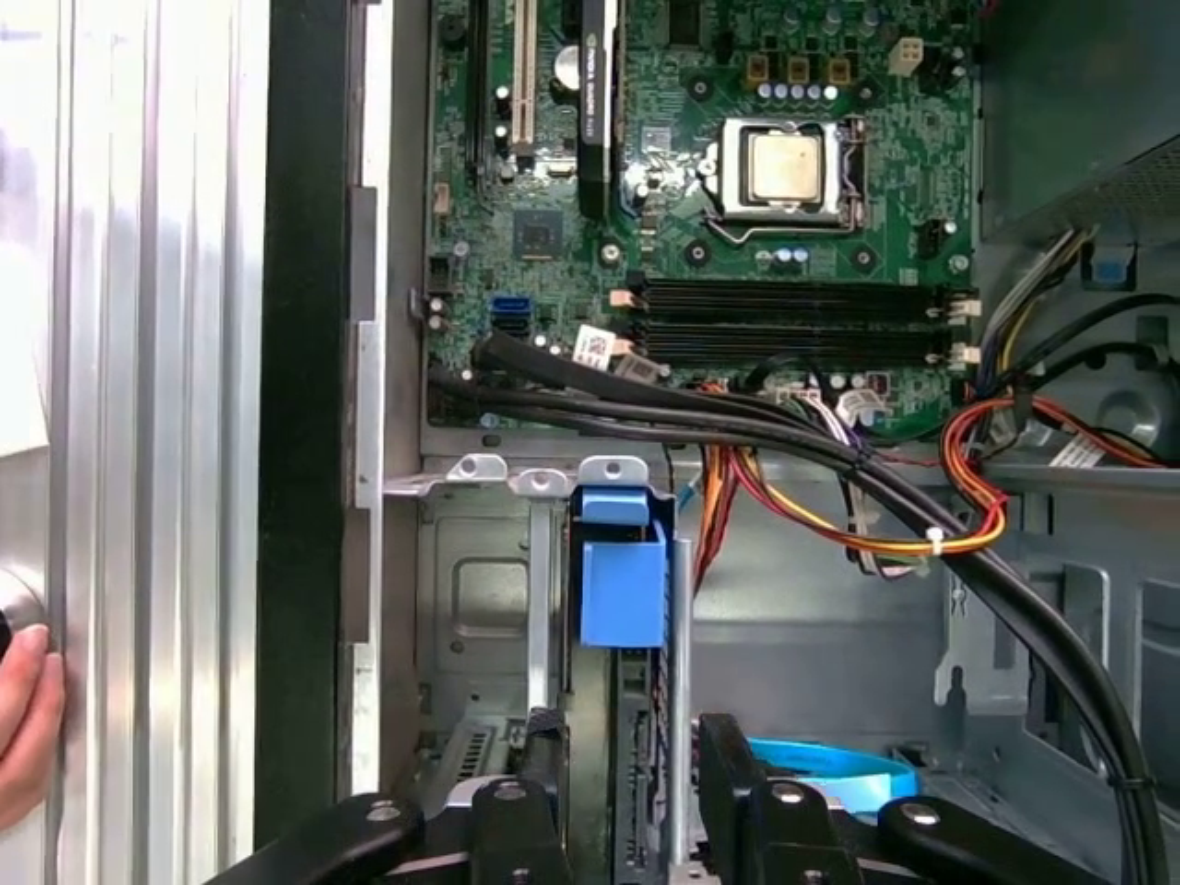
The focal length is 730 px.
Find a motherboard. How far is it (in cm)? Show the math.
Position in the image: (686, 192)
Opposite edges: (428, 197), (972, 218)
Apparent span = √((972 − 428)² + (218 − 197)²) = 544 px
Actual span ≈ 24.4 cm
Distance from the camera = focal length × actual span ÷ apparent span = 730 × 24.4 ÷ 544 = 32.7 cm
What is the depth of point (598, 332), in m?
0.253
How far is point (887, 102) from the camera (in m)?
0.326
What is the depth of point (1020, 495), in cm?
29.0
